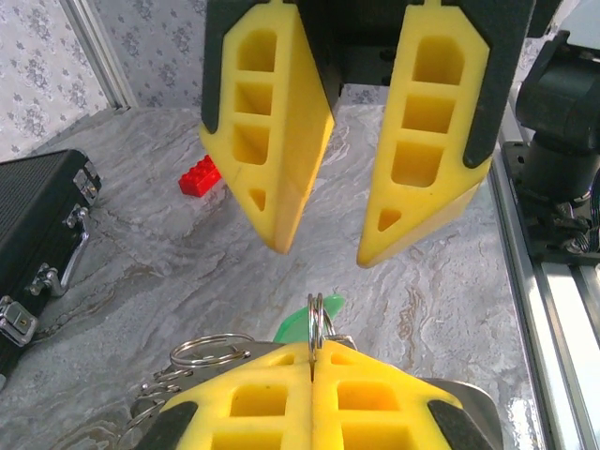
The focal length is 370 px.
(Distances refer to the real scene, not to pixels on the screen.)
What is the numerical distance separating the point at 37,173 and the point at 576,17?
54.7 cm

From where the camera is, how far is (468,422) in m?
0.058

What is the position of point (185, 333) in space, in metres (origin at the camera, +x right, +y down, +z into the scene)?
(-0.103, 0.093, 0.316)

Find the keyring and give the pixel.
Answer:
(316, 317)

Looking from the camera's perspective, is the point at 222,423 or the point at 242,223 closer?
the point at 222,423

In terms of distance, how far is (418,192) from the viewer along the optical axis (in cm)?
8.7

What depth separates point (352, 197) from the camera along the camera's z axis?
43.0 cm

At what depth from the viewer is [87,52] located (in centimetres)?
73.5

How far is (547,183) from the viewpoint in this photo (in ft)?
1.175

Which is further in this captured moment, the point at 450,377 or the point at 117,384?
the point at 117,384

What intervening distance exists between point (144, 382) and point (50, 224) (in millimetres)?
205

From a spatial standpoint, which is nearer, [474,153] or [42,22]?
[474,153]

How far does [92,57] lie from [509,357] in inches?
34.35

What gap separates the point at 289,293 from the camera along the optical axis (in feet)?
1.101

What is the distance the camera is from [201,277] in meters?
0.364

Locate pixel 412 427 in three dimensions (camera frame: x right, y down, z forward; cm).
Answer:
(1.7, 3.2, 5.7)

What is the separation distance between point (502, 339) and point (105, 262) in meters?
0.387

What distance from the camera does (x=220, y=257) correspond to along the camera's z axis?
382 millimetres
